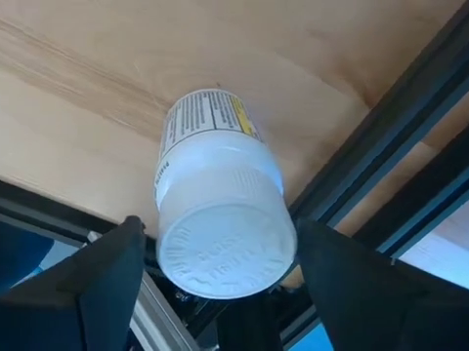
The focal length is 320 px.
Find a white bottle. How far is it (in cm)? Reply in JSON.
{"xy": [220, 203], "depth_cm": 8.4}
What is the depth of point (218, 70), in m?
0.150
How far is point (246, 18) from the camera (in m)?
0.138
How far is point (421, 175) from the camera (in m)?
0.174
